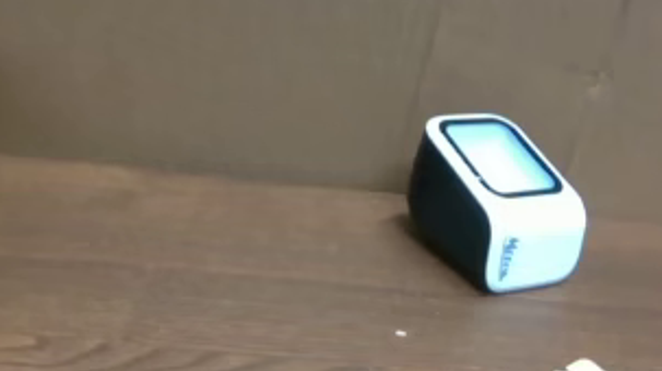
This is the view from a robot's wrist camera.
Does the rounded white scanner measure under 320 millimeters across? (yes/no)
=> yes
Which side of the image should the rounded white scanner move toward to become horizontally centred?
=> left
